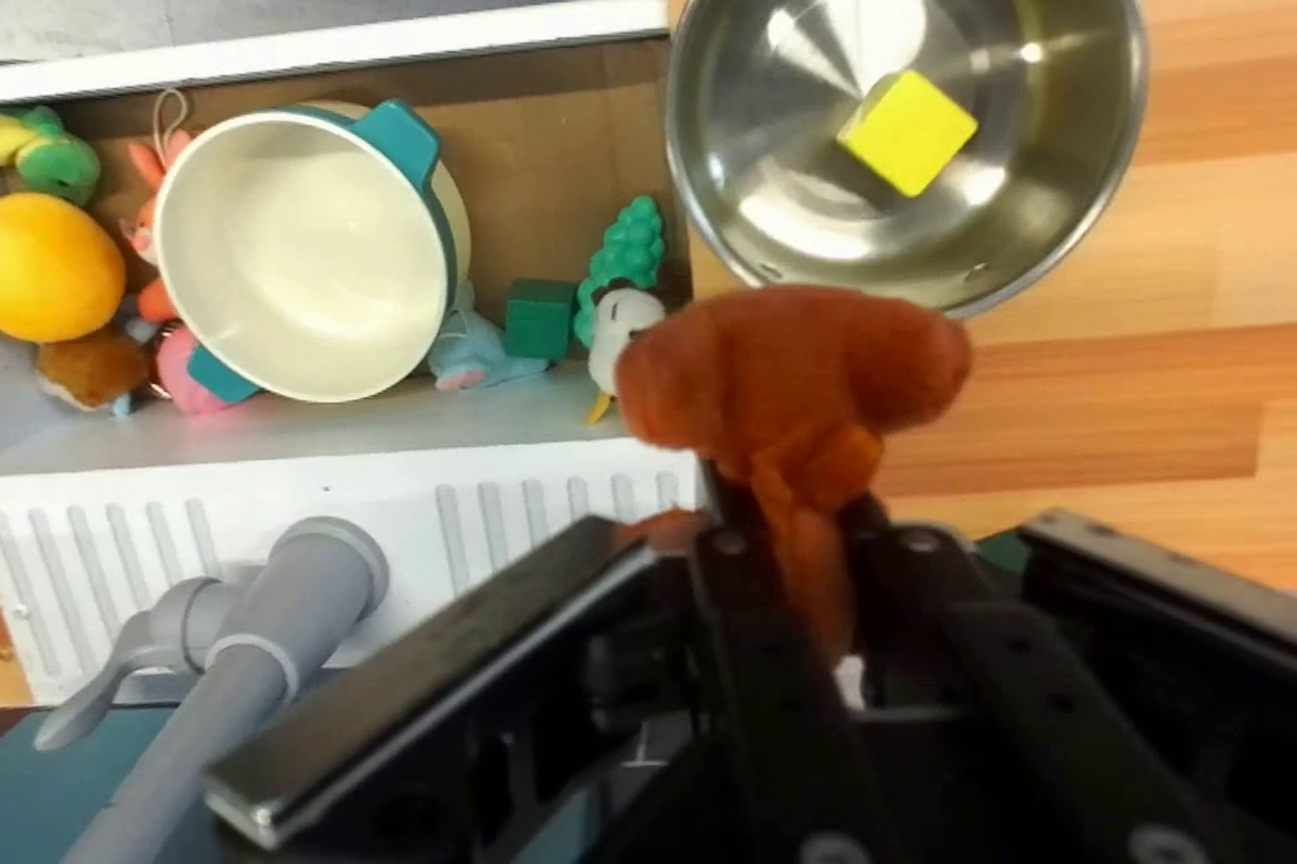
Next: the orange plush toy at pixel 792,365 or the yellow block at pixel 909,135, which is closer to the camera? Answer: orange plush toy
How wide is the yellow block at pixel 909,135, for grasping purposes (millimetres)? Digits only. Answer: 37
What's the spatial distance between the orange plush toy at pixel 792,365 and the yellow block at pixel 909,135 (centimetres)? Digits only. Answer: 19.9
